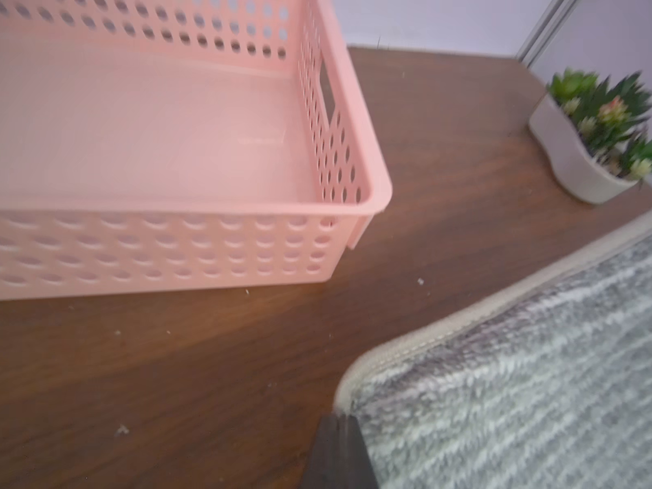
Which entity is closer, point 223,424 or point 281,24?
point 223,424

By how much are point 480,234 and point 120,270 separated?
283 mm

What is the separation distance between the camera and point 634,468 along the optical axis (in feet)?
0.427

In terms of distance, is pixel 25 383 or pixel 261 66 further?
pixel 261 66

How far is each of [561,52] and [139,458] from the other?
32.95 inches

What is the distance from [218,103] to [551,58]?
680 mm

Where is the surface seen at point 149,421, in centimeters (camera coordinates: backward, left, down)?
(-14.1, 9.1, 8.6)

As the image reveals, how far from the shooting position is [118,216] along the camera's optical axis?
0.116 m

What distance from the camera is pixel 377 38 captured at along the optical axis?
0.428 metres

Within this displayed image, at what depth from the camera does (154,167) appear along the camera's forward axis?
223mm

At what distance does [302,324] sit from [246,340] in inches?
1.47

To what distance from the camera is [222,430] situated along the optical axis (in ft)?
0.478

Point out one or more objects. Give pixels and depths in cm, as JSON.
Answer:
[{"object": "dishcloth", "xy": [558, 382], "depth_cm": 12.9}, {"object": "empty pink basket", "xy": [366, 202], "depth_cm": 13.5}]

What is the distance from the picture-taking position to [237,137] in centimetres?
25.5

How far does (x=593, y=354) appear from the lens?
5.27 inches

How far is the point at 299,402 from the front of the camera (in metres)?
0.161

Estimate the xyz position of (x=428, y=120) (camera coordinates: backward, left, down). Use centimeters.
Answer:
(-35.0, -13.1, -14.8)

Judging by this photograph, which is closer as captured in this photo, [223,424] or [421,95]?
[223,424]
